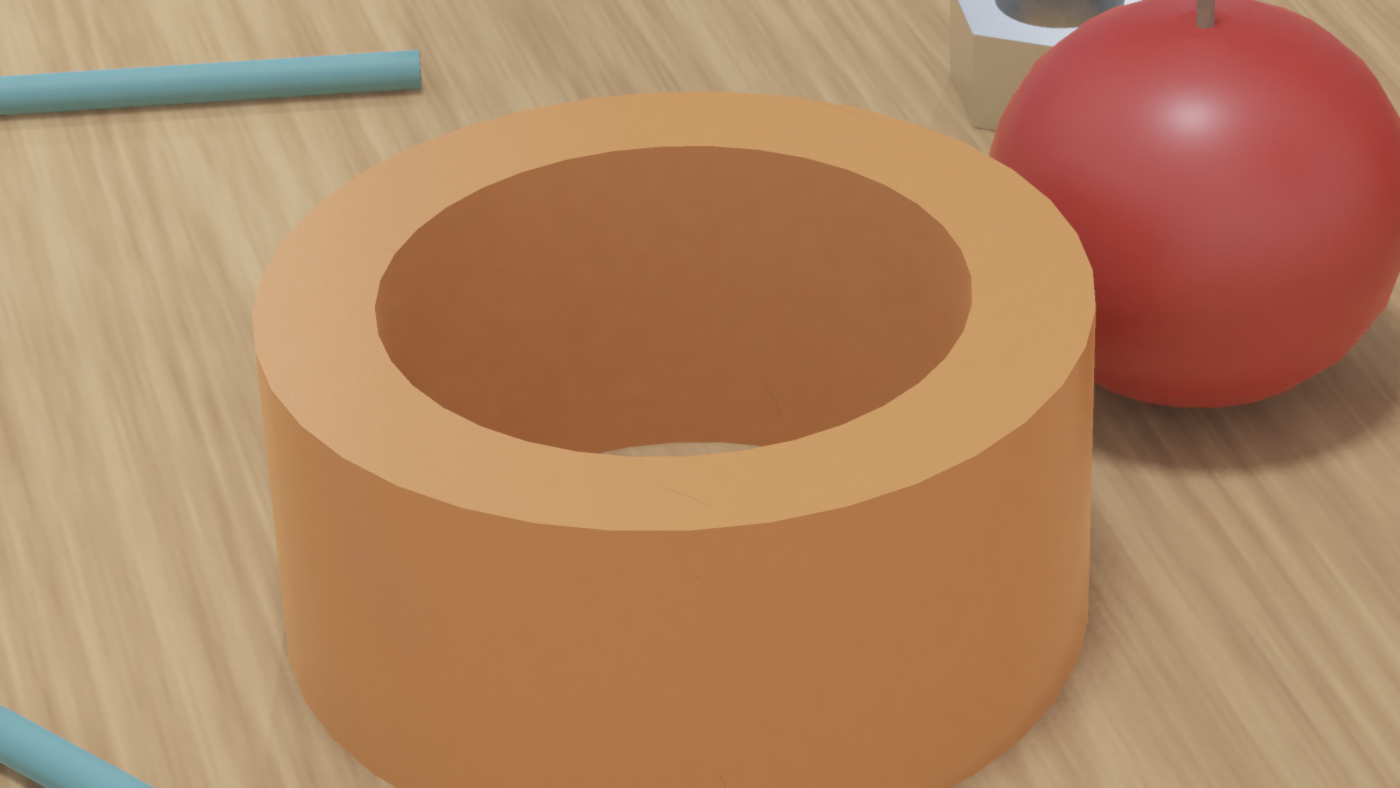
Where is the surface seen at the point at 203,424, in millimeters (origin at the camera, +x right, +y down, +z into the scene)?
(-71, 4, 572)

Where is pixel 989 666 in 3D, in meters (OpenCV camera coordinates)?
(0.036, 0.034, 0.492)

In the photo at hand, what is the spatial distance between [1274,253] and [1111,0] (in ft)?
0.394

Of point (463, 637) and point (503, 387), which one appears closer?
point (463, 637)

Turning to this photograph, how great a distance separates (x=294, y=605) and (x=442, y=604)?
37 mm

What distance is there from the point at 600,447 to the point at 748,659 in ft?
0.312

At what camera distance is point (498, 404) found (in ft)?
1.800

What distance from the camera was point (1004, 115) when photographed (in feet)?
1.834

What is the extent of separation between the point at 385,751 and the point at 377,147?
0.542 ft

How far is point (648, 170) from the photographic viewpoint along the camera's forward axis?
0.540 metres

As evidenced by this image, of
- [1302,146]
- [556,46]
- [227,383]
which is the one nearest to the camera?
[1302,146]

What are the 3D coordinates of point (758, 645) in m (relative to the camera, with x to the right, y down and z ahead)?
(0.007, 0.030, 0.471)

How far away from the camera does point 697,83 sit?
0.654 metres

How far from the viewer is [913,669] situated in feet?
1.581

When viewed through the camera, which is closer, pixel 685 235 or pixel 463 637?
pixel 463 637

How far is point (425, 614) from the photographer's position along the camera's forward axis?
0.479m

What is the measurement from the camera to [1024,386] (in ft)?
1.590

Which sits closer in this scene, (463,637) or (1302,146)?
(463,637)

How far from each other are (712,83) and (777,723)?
0.650 feet

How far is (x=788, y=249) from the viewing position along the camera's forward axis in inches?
21.38

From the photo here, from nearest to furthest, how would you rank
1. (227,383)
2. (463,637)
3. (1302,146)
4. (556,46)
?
(463,637) < (1302,146) < (227,383) < (556,46)

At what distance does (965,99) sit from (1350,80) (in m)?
0.108

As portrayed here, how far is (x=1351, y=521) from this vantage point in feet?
1.779
